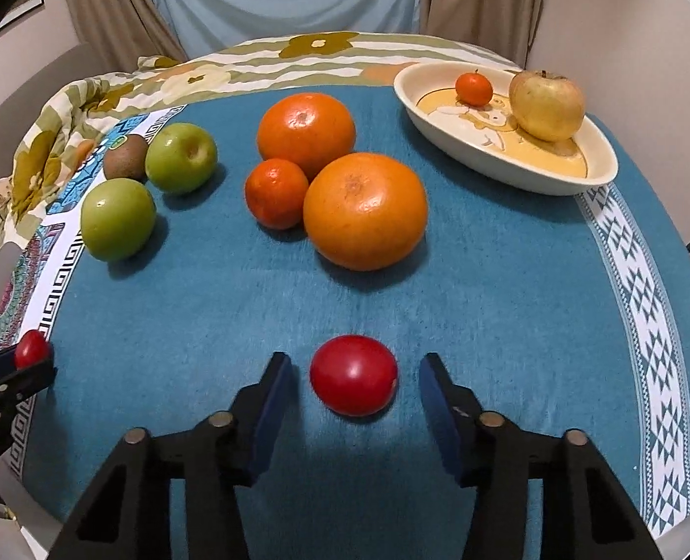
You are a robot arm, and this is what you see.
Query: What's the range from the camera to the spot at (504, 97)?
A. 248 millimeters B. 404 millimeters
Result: A
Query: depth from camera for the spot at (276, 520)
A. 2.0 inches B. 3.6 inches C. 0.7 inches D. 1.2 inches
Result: B
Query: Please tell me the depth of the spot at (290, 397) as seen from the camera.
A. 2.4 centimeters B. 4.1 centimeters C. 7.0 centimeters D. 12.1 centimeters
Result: D
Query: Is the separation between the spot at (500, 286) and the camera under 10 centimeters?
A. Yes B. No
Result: B
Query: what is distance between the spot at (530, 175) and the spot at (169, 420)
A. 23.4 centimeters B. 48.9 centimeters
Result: A
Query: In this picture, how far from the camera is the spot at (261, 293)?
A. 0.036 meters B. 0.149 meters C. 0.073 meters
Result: B
